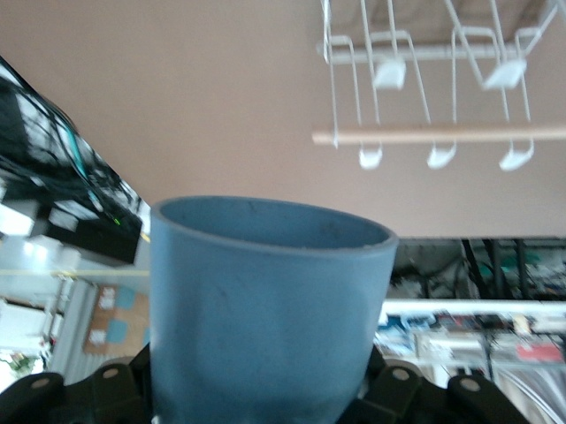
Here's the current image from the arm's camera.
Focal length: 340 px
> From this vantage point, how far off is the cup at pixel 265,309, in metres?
0.080 m.
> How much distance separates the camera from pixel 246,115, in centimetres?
51.2 cm.
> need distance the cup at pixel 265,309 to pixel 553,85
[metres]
0.537 m.
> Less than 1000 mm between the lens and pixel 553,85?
Yes.
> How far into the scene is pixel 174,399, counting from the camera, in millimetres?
93 mm.
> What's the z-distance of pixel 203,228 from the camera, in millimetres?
126 mm.
